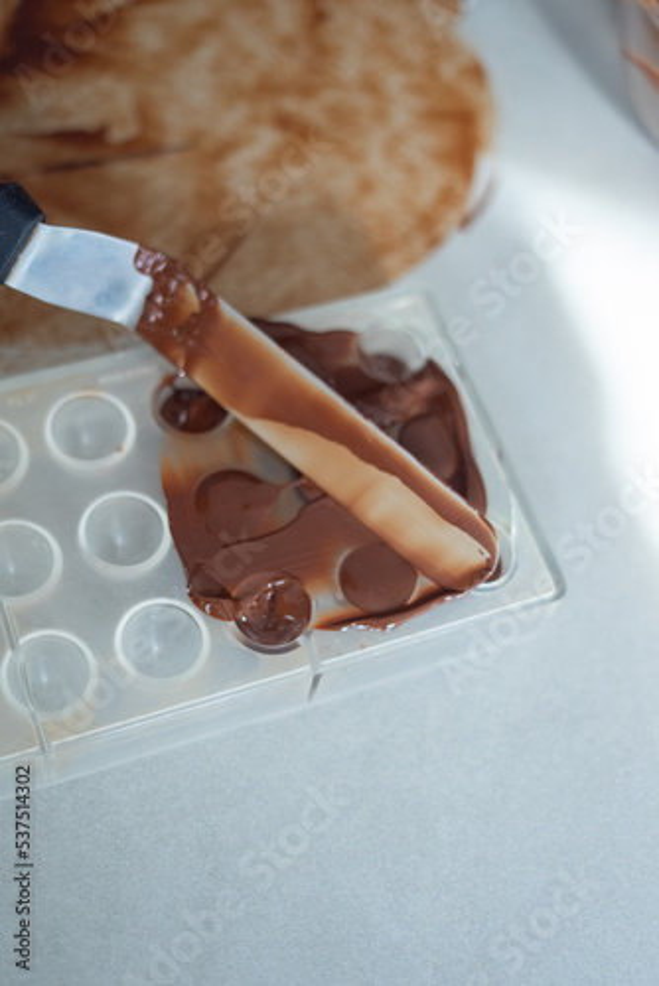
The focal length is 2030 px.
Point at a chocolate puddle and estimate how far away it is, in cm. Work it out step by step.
Position in the image: (287, 517)
Opposite edges: (192, 600), (444, 375)
Span in the image = sqrt((444 - 192)^2 + (600 - 375)^2) = 338 px
Actual span ≈ 10.3 cm
Depth = focal length * actual span / span in the image = 2030 * 10.3 / 338 = 61.9 cm
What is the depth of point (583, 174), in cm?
74.4
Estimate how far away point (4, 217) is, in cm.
58.4
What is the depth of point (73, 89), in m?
0.738
